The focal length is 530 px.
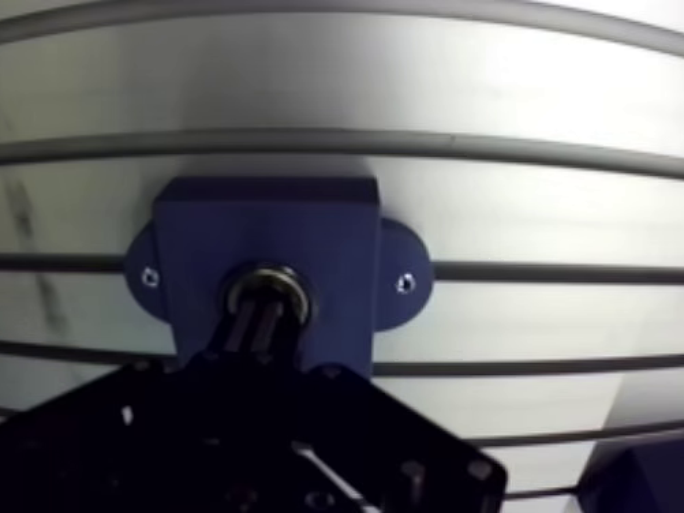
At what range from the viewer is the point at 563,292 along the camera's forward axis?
205 mm

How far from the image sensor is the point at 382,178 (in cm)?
18.4

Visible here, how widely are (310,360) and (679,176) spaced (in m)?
0.168

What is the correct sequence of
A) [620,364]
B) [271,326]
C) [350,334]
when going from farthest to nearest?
1. [620,364]
2. [350,334]
3. [271,326]

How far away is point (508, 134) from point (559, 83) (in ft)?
0.087

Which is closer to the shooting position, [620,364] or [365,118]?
[365,118]

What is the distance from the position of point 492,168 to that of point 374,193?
4.5 centimetres

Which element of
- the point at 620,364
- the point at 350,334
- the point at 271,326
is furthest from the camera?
the point at 620,364

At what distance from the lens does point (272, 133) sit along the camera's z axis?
0.182 metres

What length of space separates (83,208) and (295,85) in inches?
3.82

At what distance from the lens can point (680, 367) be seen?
0.227 meters

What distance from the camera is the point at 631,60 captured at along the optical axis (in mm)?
159

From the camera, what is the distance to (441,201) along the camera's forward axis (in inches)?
7.39

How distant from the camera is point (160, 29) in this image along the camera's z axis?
0.159 meters

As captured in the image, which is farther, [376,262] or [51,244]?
[51,244]

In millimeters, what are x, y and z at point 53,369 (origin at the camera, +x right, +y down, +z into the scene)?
(-145, 55, 230)

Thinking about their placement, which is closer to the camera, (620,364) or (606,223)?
(606,223)

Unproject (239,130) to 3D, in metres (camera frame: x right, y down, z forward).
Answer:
(-0.037, -0.045, 0.182)

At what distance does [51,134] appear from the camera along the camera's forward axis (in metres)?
0.175

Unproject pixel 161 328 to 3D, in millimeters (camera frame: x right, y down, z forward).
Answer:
(-78, 31, 216)

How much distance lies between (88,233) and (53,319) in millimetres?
53

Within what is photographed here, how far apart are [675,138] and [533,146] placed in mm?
61

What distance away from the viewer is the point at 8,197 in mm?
187
